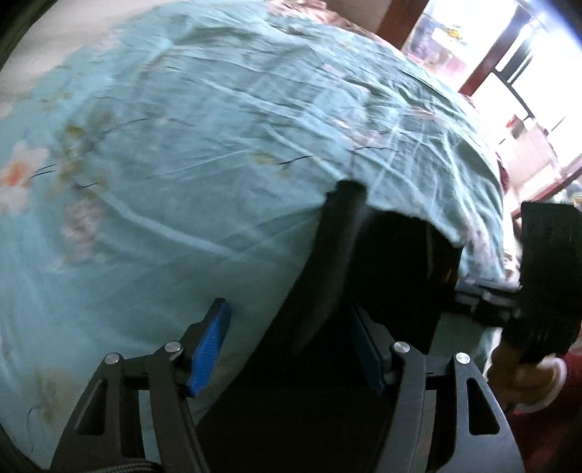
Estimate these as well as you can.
Given the spot at pixel (265,174) and the long black fabric pants near (327,277), return the one closer to the camera.
The long black fabric pants near (327,277)
Work out how far the spot at pixel (285,416) is from the camera's viewpoint.
10.2 cm
Please estimate how far the long black fabric pants near (327,277) lies from the spot at pixel (265,259).
4.0 cm
Is it the case that the spot at pixel (416,123) lies farther from the camera than the spot at pixel (221,261)? Reply YES or NO.
YES
Depth reading at the spot at pixel (265,259)?
14.0 cm
From the spot at pixel (99,293), how far is the spot at pixel (221,261)?
9.6 cm
Camera-to-spot at pixel (162,317) range?
11.8 cm
